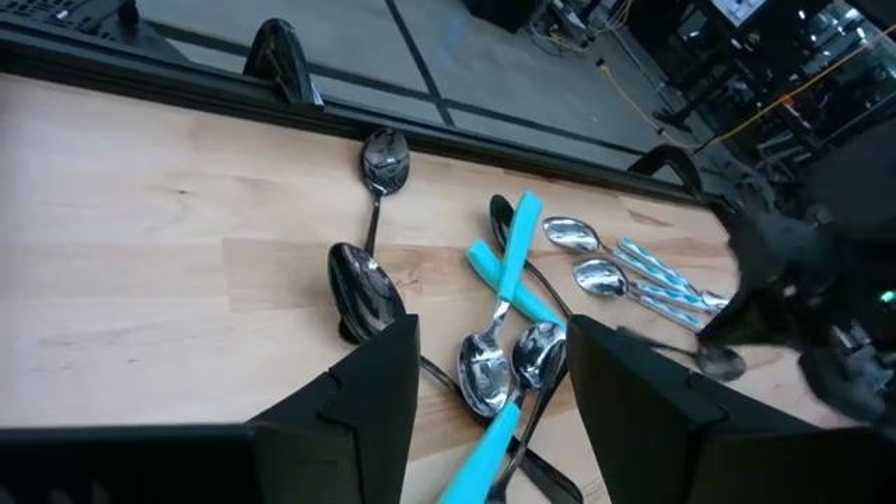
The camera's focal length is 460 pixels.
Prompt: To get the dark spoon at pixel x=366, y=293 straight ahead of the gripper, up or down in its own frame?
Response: You'd move down.

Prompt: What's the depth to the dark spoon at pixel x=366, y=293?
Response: 23.4 centimeters from the camera.

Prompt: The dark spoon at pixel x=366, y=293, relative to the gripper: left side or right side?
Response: Looks like left.

